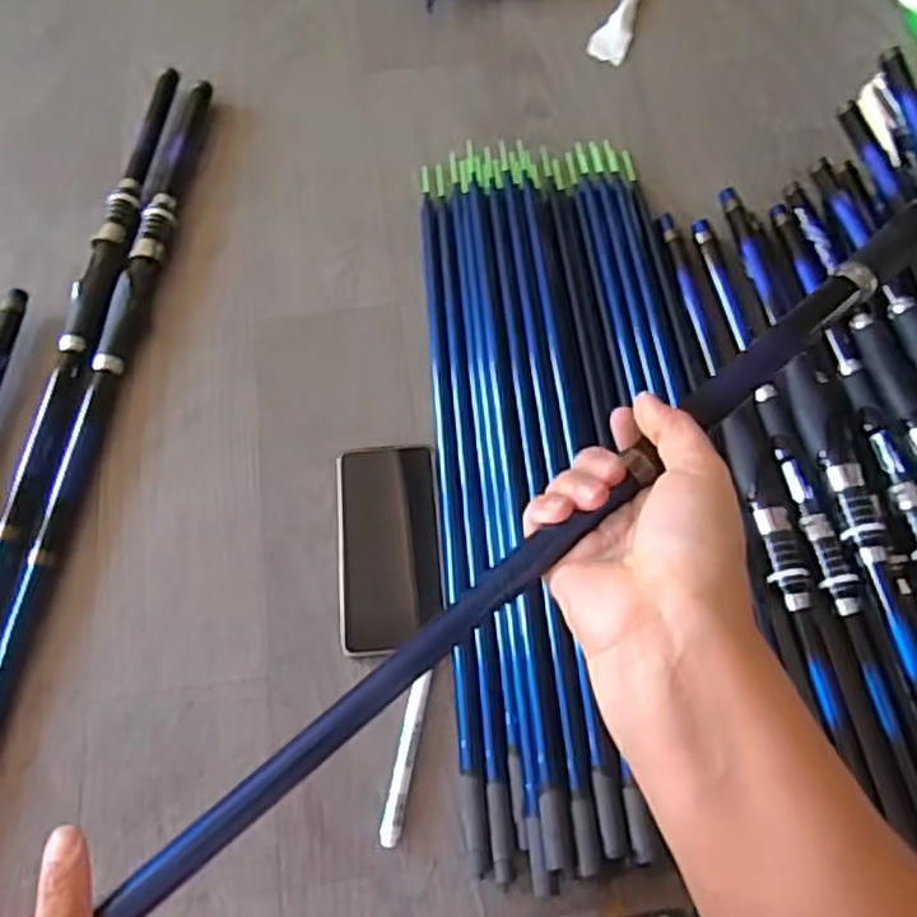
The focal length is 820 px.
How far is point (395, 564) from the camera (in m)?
0.602
